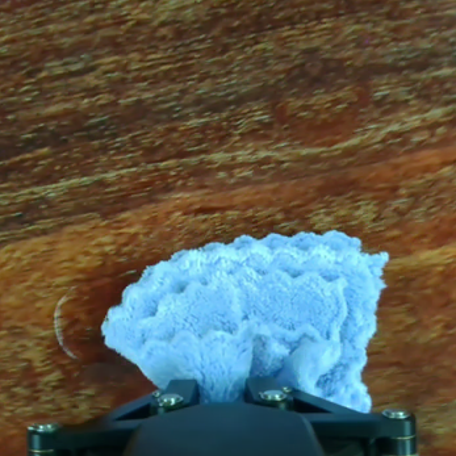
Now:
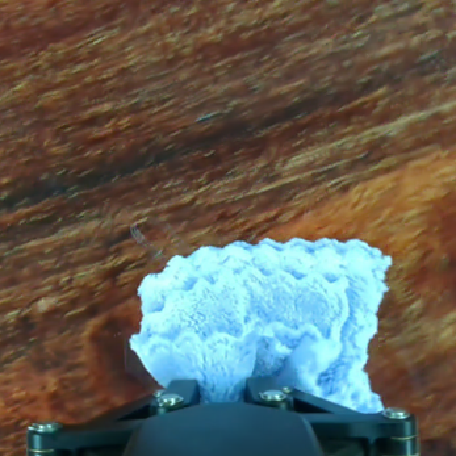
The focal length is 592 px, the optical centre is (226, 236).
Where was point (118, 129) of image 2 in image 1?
out of view
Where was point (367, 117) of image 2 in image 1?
[25, 177]
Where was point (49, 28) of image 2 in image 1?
out of view
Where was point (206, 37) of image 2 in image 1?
out of view
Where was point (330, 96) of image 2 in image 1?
out of view
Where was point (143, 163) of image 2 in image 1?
out of view
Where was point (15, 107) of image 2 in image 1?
out of view
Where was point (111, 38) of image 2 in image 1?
out of view
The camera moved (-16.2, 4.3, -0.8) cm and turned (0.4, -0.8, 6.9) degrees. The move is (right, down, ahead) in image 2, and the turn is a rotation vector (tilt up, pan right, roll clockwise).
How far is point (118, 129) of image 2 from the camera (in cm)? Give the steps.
Same point in image 1: out of view, so can't triangulate
Estimated depth: about 28.5 cm
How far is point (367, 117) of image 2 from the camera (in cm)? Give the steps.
Same point in image 1: (25, 177)
Lens distortion: small
With the camera's turn undone = (25, 177) rotated by (-0.4, 0.8, -6.9) degrees = (29, 205)
Shift in x = 29 - 367 = -338 px
Pixels from centre = 29 - 226 = -197 px
Depth = (focal length * move right - pixels from centre * move ahead) / shift = (592 * (-16.2) - (-197) * (-0.8)) / (-338) = (-9590.4 - 157.6) / (-338) = -9748 / (-338) = 28.8 cm
